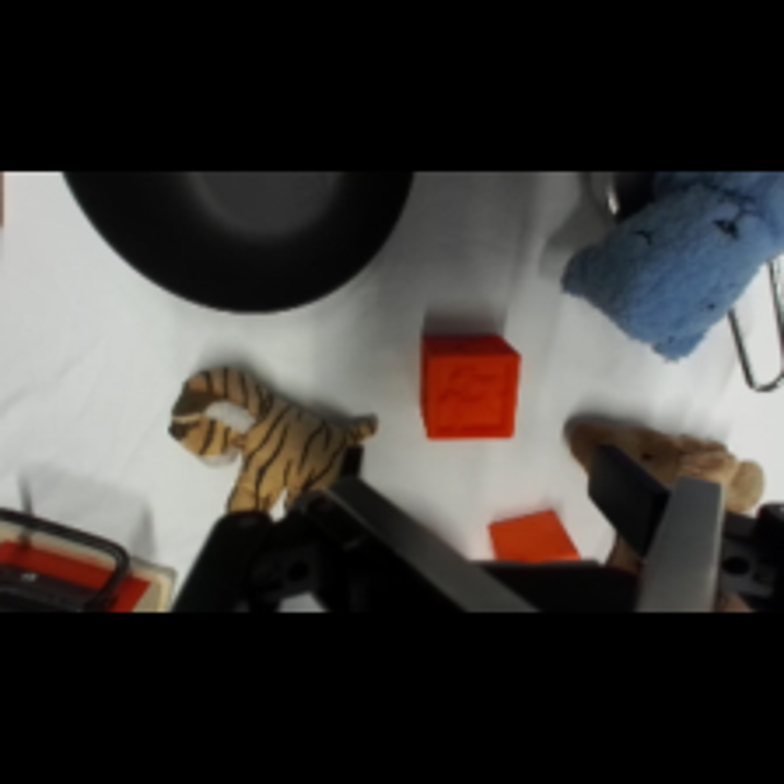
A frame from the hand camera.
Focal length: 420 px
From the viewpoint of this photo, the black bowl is 27 centimeters away.
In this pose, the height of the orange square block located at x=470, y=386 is 5 centimeters.
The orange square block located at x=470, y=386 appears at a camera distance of 27 centimeters.
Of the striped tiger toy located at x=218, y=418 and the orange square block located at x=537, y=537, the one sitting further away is the orange square block.
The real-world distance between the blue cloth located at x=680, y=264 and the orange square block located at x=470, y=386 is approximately 12 centimeters.
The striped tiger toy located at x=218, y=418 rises 6 centimeters from the tabletop.
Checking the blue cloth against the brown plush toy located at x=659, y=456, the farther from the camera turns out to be the brown plush toy.
